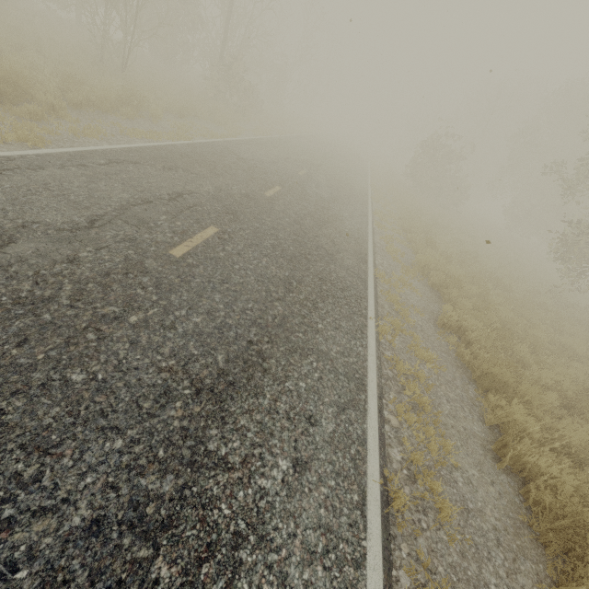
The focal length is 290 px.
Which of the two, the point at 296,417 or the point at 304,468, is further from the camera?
the point at 296,417

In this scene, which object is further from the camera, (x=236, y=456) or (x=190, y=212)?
(x=190, y=212)

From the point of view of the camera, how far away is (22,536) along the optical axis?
5.94 ft

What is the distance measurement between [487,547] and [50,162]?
29.0ft

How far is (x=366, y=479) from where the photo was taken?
3172 millimetres

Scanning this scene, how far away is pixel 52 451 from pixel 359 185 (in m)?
18.6

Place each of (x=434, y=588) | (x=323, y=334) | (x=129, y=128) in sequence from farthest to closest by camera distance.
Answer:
1. (x=129, y=128)
2. (x=323, y=334)
3. (x=434, y=588)

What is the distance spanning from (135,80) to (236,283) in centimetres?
1442

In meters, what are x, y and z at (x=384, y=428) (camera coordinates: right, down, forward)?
(1.21, 1.81, 3.97)

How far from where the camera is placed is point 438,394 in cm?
516

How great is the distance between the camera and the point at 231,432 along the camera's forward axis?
113 inches

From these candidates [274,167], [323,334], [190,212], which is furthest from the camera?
[274,167]

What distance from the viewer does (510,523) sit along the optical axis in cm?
369

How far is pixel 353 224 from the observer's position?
1072 cm

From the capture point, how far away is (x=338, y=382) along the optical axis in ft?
13.4

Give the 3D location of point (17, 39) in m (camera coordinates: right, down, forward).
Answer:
(-10.18, -9.37, 10.80)

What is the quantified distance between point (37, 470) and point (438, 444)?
454 centimetres

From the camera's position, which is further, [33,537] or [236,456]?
[236,456]

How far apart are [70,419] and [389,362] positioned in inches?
179

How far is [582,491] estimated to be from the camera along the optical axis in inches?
161

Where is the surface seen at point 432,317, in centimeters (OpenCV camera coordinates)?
(357, 59, 765)

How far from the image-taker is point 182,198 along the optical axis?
6.40 meters
